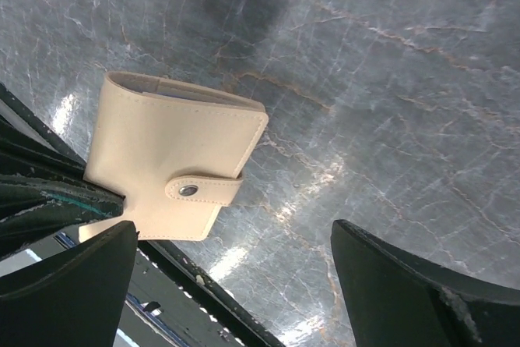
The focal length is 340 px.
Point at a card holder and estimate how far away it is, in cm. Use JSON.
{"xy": [179, 130], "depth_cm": 14.8}
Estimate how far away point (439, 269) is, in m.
0.090
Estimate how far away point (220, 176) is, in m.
0.180
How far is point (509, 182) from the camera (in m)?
0.188
